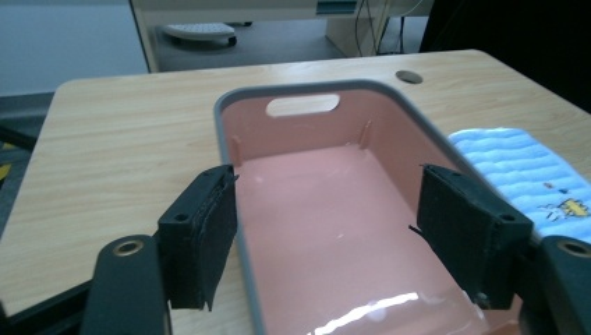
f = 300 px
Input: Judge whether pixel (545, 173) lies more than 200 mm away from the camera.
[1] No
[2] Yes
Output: 2
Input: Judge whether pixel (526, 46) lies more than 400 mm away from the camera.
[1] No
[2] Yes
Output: 2
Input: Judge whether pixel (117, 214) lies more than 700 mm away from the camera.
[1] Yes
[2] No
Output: 2
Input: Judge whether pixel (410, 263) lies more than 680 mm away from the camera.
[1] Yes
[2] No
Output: 2
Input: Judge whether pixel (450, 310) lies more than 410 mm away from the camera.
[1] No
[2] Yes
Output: 1
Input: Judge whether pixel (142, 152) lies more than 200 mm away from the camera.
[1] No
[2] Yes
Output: 2
